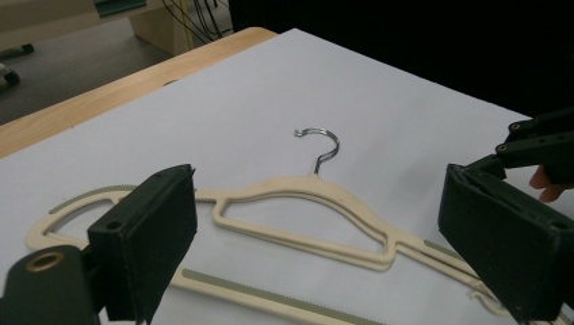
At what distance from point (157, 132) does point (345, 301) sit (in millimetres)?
262

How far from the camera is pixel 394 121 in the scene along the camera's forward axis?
36.4cm

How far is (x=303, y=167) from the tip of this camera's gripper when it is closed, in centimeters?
19.2

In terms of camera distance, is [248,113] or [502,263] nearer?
[502,263]

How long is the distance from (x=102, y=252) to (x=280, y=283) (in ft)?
0.584

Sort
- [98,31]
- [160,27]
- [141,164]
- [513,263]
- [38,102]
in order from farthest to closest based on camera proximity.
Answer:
1. [98,31]
2. [160,27]
3. [38,102]
4. [141,164]
5. [513,263]

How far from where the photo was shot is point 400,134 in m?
0.347

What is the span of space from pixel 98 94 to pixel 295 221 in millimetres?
351

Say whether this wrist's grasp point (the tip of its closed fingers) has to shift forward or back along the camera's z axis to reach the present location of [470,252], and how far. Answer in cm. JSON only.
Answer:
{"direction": "back", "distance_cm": 3.2}

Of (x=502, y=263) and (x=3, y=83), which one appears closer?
(x=502, y=263)

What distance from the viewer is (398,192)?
286 mm

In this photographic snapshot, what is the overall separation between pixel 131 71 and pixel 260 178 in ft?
5.260

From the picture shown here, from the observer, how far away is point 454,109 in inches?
15.22

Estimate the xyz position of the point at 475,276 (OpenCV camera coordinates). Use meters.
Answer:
(0.147, 0.089, 0.227)

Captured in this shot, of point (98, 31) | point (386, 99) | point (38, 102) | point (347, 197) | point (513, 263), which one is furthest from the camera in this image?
point (98, 31)

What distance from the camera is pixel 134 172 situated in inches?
11.42

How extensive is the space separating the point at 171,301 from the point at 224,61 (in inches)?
13.77

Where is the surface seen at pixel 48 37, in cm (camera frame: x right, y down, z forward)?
(-92.2, -48.3, 112.3)

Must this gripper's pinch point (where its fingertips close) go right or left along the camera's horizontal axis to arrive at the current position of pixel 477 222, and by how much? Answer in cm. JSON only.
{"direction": "right", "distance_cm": 4.2}

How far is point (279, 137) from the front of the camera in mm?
335

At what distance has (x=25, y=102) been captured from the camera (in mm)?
1356

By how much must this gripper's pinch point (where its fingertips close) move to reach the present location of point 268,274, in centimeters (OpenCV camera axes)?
(-2.4, 7.8, 11.2)

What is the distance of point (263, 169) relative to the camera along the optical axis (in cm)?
29.9

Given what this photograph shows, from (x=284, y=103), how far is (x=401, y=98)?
16.0 cm

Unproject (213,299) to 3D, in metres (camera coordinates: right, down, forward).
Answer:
(-0.054, 0.099, 0.211)

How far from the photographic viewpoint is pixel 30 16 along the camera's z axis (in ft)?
3.456

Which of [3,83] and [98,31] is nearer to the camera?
[3,83]
